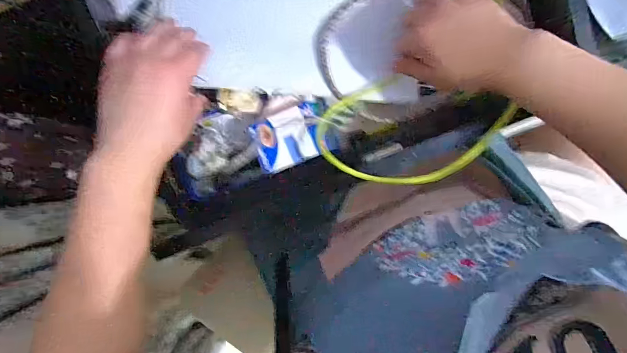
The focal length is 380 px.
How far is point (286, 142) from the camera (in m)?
0.414
